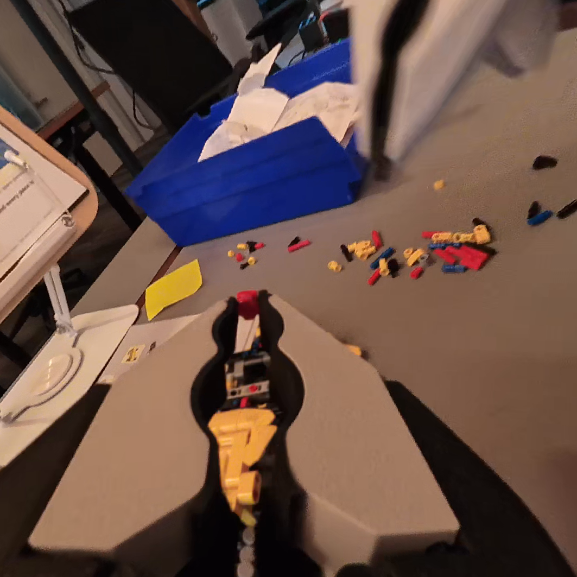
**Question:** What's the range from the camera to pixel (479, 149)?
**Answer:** About 0.445 m.

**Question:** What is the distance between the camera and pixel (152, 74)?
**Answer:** About 1.326 m.

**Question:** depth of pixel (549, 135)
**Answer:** About 0.411 m.

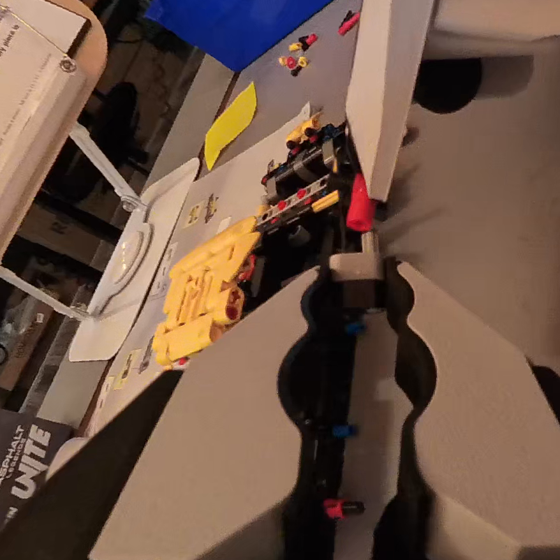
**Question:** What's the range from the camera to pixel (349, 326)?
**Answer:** About 0.231 m.

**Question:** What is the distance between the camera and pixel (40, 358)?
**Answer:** About 3.659 m.

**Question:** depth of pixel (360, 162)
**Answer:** About 0.144 m.

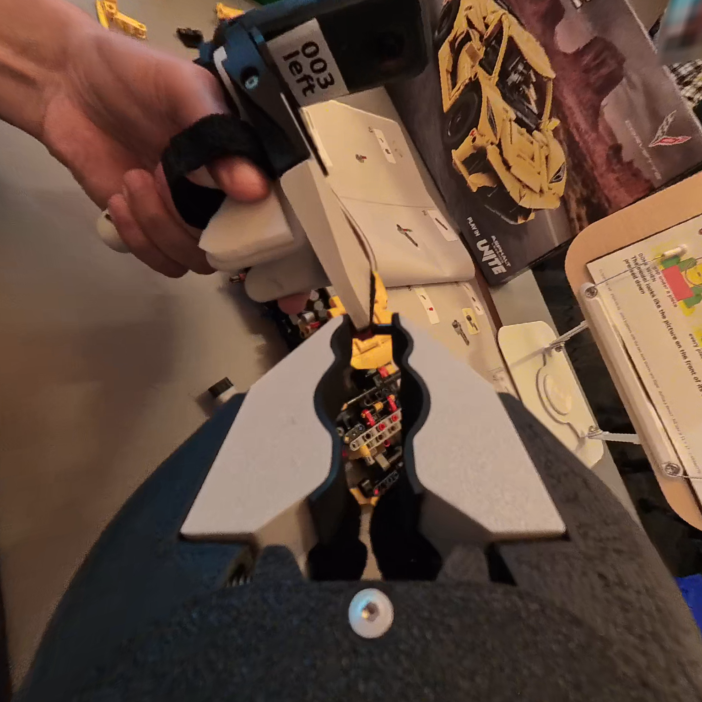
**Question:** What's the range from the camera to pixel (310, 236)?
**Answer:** About 0.138 m.

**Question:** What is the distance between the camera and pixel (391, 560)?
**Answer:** About 0.285 m.

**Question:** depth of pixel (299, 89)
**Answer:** About 0.215 m.

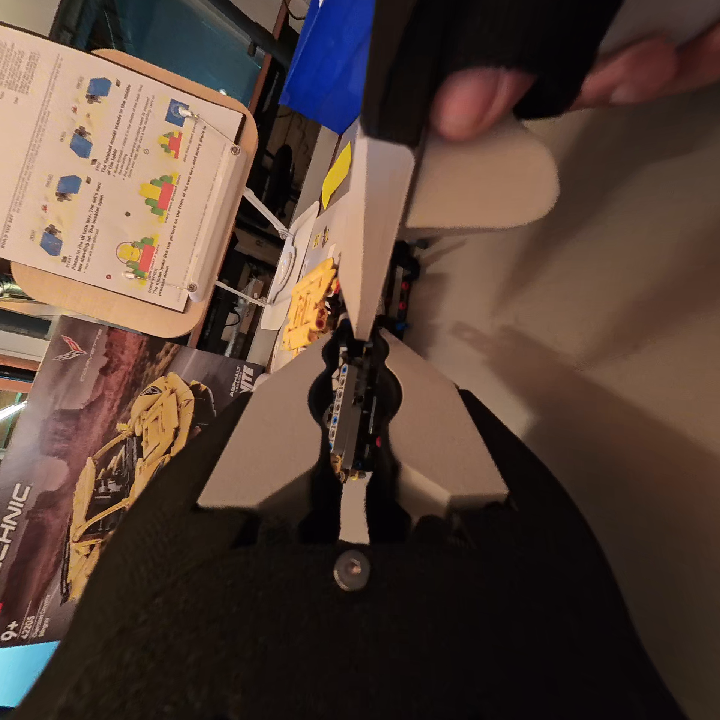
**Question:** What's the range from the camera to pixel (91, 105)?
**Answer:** About 0.390 m.

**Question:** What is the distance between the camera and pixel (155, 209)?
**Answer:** About 0.403 m.

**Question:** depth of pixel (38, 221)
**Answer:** About 0.387 m.

